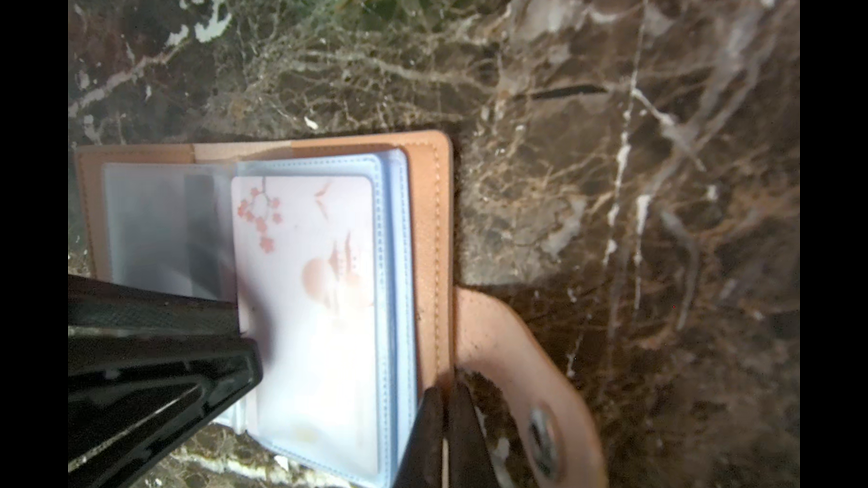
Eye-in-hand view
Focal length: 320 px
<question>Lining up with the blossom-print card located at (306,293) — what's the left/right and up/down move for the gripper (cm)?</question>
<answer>4.1 to the left; 2.4 up</answer>
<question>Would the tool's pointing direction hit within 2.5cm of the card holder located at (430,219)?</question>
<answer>no</answer>
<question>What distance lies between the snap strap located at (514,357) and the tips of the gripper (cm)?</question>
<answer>2.7</answer>
